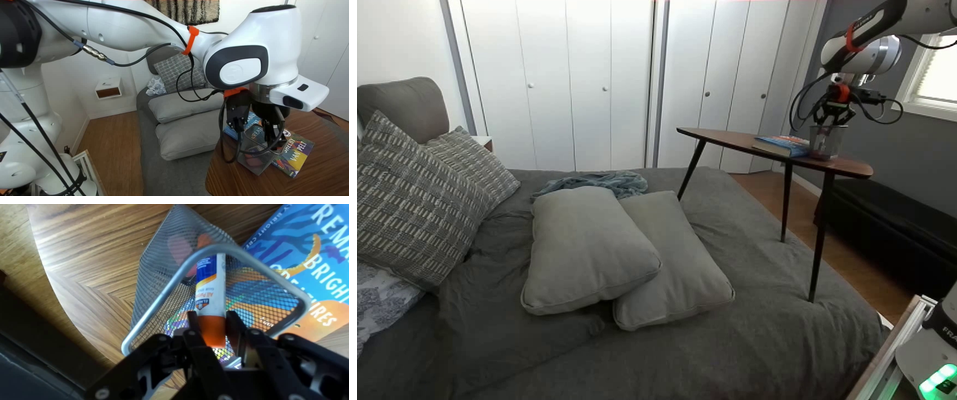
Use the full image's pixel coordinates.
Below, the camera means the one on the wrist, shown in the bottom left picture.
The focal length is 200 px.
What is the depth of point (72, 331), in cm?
151.3
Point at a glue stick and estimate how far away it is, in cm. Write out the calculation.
Pixel: (208, 293)
Edges: (194, 300), (225, 300)
Span in the image = 225 - 194 = 31 px
Real span ≈ 2.6 cm
Distance = focal length × real span / span in the image = 200 × 2.6 / 31 = 16.8 cm
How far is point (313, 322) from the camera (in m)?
0.230
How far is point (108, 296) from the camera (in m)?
0.247
